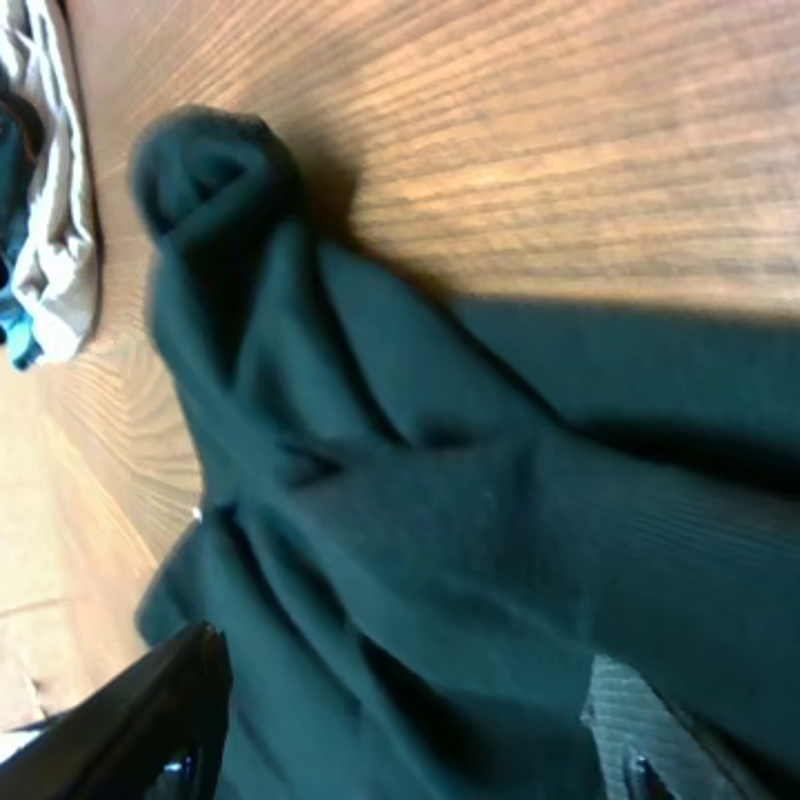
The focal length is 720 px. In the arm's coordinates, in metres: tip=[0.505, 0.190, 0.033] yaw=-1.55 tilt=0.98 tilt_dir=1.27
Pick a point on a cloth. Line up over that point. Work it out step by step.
Cloth: pixel (794, 512)
Going straight down, the gripper lands at: (532, 617)
Offset right in the picture ~ 0.032 m
Offset up in the picture ~ 0.023 m
Picture right, in the arm's axes = (cos(yaw), sin(yaw)) = (cos(-1.55), sin(-1.55)) = (0.021, -1.000)
Picture up, in the arm's axes = (-sin(yaw), cos(yaw)) = (1.000, 0.021)
Move = offset right * picture right + offset up * picture up = 0.032 * (0.021, -1.000) + 0.023 * (1.000, 0.021) = (0.024, -0.032) m
Goal = tip + move = (0.505, 0.190) + (0.024, -0.032) = (0.529, 0.158) m
Length of the move = sqrt(0.024**2 + (-0.032)**2) = 0.040 m
Lined up to begin with (within 0.02 m)? 0.040 >= 0.02, so no
